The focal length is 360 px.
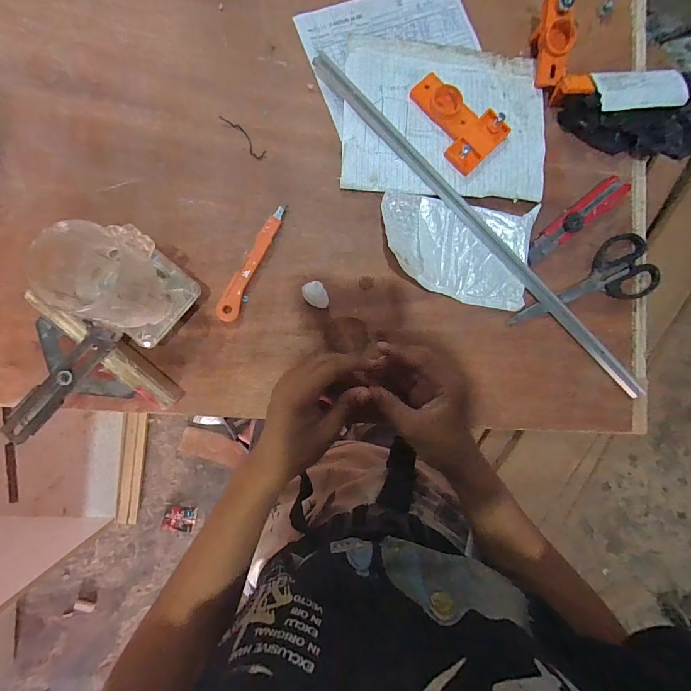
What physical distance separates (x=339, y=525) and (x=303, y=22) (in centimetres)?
57.7

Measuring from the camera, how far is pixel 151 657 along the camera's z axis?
0.969 feet

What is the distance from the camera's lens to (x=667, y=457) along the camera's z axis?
1437 millimetres

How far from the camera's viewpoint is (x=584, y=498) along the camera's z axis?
55.75 inches

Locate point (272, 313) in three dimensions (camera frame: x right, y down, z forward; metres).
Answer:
(-0.082, -0.035, 0.404)

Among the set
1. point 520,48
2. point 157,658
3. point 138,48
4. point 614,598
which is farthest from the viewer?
point 614,598

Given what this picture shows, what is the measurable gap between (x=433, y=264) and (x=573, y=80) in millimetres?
271

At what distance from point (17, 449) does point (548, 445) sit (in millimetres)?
1817

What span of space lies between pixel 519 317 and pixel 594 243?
13.8 cm

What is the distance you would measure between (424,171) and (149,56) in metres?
0.34

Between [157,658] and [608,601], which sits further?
[608,601]

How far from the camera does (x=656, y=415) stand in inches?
56.39

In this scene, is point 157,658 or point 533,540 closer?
point 157,658

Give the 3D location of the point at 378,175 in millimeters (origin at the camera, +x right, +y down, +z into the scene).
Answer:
(38, -196, 419)

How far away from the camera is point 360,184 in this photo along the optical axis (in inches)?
16.46

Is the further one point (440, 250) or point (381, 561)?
point (440, 250)

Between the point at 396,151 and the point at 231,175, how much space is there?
0.19 m

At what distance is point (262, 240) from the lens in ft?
1.32

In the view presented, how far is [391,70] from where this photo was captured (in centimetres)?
42.6

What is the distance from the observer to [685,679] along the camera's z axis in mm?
279

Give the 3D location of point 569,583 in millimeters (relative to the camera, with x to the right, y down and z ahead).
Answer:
(214, 227, 346)

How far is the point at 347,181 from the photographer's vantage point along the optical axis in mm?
416

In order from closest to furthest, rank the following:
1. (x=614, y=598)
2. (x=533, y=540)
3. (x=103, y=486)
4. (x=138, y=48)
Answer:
(x=533, y=540)
(x=138, y=48)
(x=103, y=486)
(x=614, y=598)
